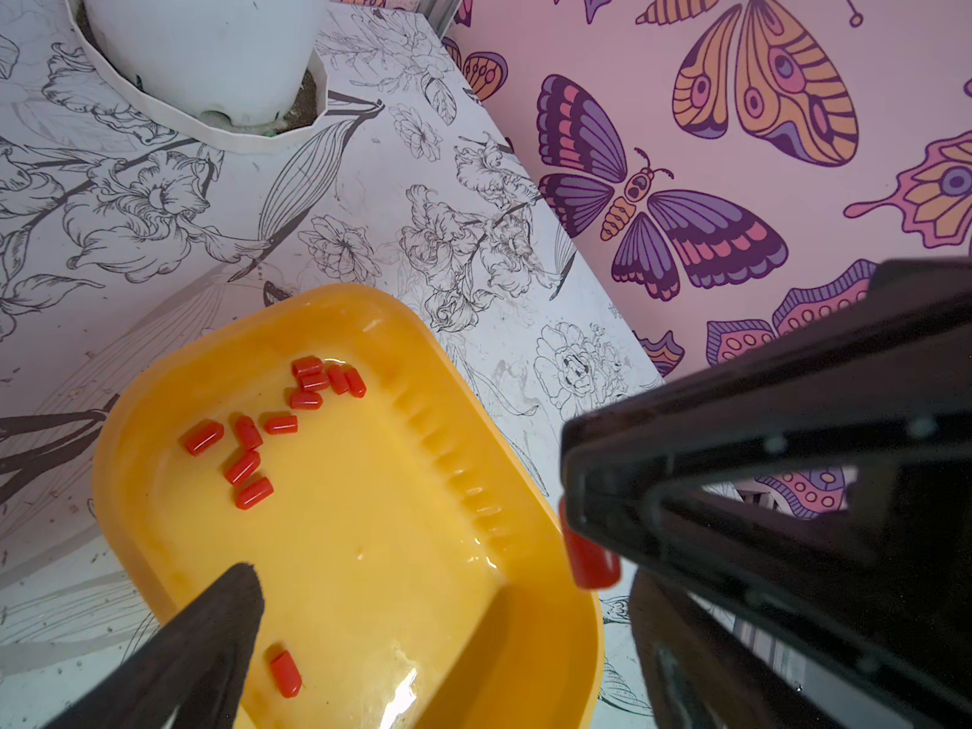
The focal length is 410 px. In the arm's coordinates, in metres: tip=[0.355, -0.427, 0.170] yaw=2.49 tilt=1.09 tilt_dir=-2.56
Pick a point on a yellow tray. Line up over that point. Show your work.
Yellow tray: pixel (429, 613)
Where the gripper would land: (288, 600)
Gap right in the picture ≈ 0.084 m
Gap up in the picture ≈ -0.006 m
Picture right, in the arm's axes = (cos(yaw), sin(yaw)) = (cos(2.49), sin(2.49)) = (-0.795, 0.606)
Picture up, in the arm's axes = (-sin(yaw), cos(yaw)) = (-0.606, -0.795)
Move = gap right · picture right + gap up · picture up = 0.084 · (-0.795, 0.606) + (-0.006) · (-0.606, -0.795) = (-0.063, 0.056) m
Goal = tip + move = (0.355, -0.427) + (-0.063, 0.056) = (0.292, -0.371) m
Distance to move = √((-0.063)² + 0.056²) = 0.084 m
Already lined up (within 0.02 m)? 0.084 ≥ 0.02, so no
